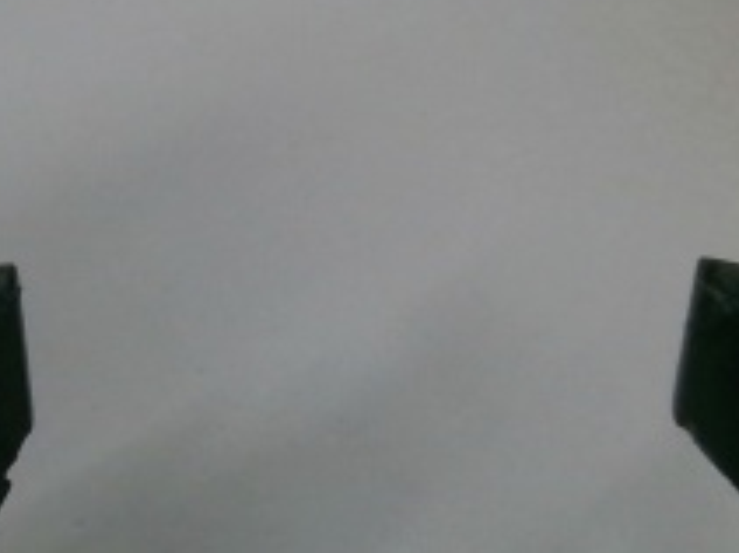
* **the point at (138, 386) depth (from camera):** 13.6 cm
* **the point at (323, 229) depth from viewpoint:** 16.2 cm
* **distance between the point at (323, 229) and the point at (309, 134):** 2.8 cm
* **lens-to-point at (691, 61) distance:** 21.0 cm
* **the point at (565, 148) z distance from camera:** 18.5 cm
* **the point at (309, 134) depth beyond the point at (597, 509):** 3.9 cm
